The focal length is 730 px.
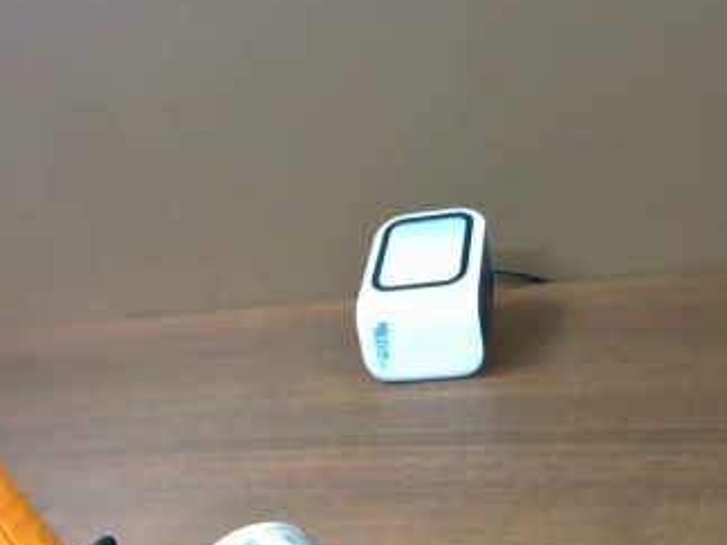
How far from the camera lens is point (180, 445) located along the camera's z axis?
1.721 ft

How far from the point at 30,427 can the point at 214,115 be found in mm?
295

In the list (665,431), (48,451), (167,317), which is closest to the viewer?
(665,431)

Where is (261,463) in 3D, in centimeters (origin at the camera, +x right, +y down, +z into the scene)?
(-6.3, 12.2, 47.5)

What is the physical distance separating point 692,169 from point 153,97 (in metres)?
0.460

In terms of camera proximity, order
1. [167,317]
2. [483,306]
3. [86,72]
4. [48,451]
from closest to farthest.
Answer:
[483,306] < [48,451] < [86,72] < [167,317]

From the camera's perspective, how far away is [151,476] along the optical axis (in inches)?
19.43

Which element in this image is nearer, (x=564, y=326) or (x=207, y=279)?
(x=564, y=326)

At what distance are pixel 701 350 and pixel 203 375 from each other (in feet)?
1.279

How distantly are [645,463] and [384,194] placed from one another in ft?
1.132

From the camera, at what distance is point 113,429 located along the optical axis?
574mm

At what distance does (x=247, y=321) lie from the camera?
0.705 m

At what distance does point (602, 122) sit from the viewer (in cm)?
55.3

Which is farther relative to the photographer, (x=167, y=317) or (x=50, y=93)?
(x=167, y=317)

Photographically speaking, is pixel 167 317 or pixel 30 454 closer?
pixel 30 454

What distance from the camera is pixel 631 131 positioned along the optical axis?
549mm

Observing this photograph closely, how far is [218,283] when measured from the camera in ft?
2.422

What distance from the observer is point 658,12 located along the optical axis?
0.509 metres

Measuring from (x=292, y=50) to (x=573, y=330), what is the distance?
319mm

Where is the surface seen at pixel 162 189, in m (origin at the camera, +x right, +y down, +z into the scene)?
(-0.181, -0.076, 0.714)

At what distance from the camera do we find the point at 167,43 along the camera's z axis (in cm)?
65.1

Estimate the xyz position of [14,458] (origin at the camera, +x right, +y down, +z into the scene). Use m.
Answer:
(-0.252, 0.138, 0.569)

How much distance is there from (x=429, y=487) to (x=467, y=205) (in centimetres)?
28.5
